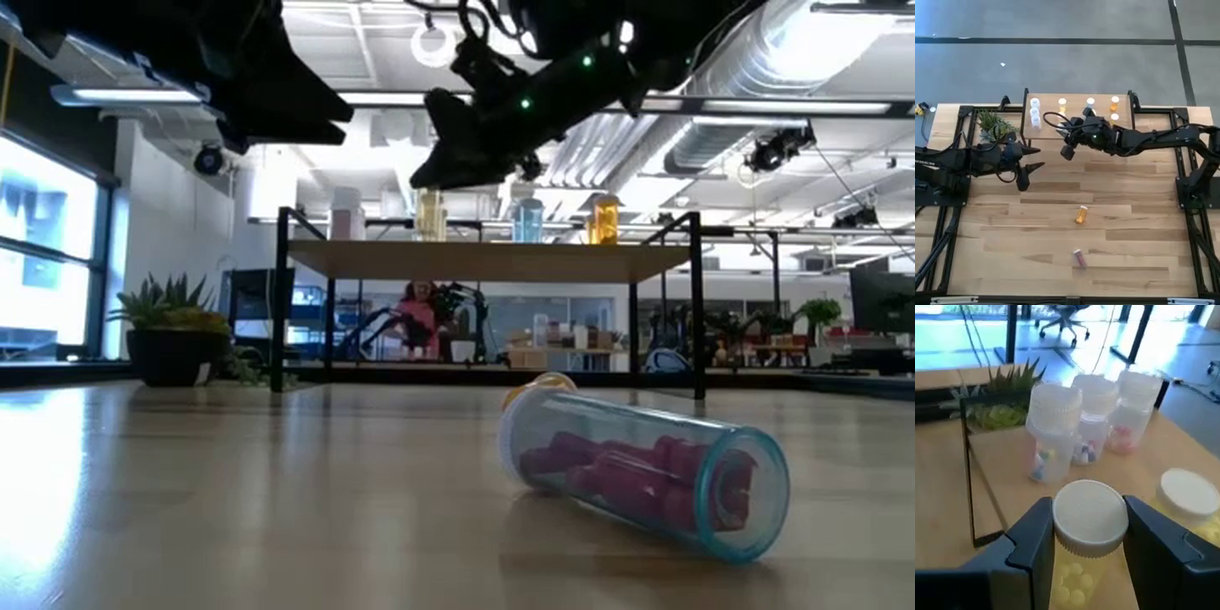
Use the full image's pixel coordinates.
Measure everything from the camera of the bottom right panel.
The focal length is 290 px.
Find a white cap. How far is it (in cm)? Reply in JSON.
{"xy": [1085, 512], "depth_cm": 9.2}
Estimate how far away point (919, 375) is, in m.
0.560
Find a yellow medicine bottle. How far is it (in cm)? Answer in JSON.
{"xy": [1083, 539], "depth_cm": 8.5}
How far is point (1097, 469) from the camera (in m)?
0.222
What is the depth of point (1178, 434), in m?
0.280
